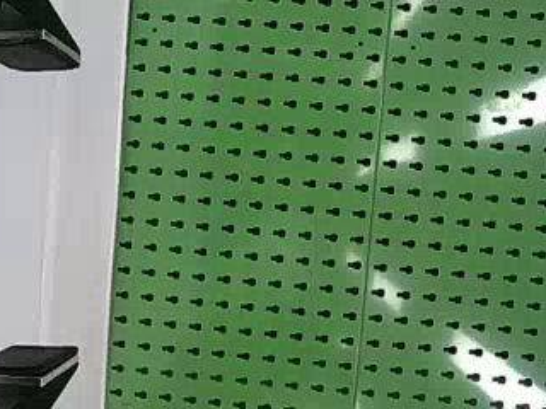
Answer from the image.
quick check: the point at (476, 287) or the point at (82, 113) closer to cam? -> The point at (82, 113).
Report the depth value at the point at (500, 282). Measure in inches. -> About 23.1 inches.
how about the point at (115, 140), is it farther than 40 inches from the camera
True or false? -> False.
distance camera the point at (101, 377)
Measure in inches. -> About 22.9 inches.
the depth at the point at (159, 184) (inches)? -> About 23.6 inches.
In three-dimensional space, how far apart are the point at (159, 184) and the point at (500, 282) (inches)? -> About 22.3 inches.
